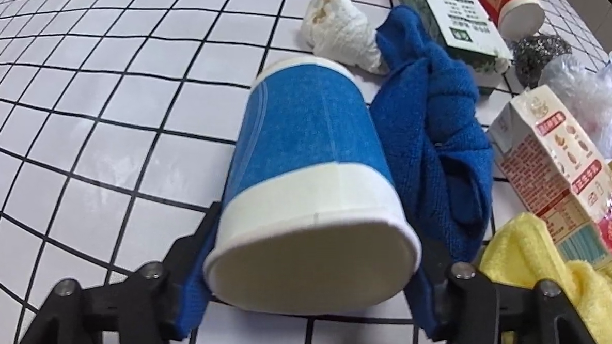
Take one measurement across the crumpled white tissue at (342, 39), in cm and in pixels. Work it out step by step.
Real size ~ 6.2 cm
Edges: (311, 0), (371, 74)
Size in the image = sqrt((371 - 311)**2 + (74 - 0)**2) = 95 px
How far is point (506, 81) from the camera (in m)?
0.210
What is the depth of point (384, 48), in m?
0.184
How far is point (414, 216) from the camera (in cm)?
13.3
